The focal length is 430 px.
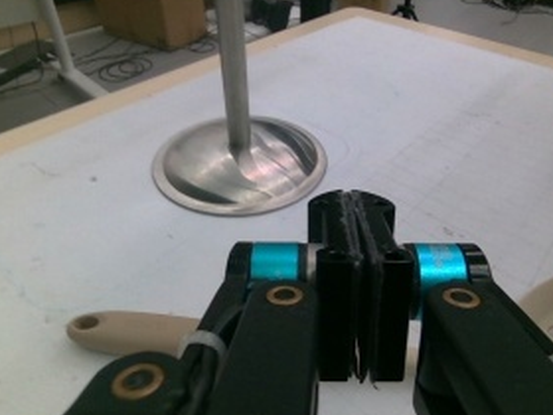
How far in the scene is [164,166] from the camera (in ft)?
1.202

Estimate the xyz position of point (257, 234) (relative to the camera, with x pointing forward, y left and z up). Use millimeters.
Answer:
(310, 13, -19)

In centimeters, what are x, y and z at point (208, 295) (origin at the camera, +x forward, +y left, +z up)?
(26.9, 4.2, -5.4)

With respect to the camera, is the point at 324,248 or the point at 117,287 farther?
the point at 117,287

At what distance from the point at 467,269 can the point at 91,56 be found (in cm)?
245.3

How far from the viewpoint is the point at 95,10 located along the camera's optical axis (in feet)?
8.133

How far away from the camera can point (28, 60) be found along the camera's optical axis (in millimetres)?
2050

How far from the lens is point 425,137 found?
407 mm

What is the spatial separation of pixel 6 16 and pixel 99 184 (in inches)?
68.39

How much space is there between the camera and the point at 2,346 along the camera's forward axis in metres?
0.245

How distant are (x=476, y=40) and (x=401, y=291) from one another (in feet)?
2.354

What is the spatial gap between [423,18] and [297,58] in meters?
2.520

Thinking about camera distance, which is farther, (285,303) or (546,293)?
(546,293)

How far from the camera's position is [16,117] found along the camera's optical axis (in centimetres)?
174.1

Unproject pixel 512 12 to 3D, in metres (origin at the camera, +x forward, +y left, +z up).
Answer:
(2.784, -1.602, 1.322)

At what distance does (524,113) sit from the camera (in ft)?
1.455

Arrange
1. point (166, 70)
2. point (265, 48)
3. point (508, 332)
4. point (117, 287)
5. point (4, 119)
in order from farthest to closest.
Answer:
point (166, 70)
point (4, 119)
point (265, 48)
point (117, 287)
point (508, 332)

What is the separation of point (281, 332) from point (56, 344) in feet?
0.752

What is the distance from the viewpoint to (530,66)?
54.2 centimetres

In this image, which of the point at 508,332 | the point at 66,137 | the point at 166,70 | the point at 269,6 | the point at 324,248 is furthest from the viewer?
the point at 269,6

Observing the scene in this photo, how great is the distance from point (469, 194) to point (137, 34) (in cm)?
234.6

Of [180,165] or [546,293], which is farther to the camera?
[180,165]

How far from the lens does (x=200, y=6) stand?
2.274 meters
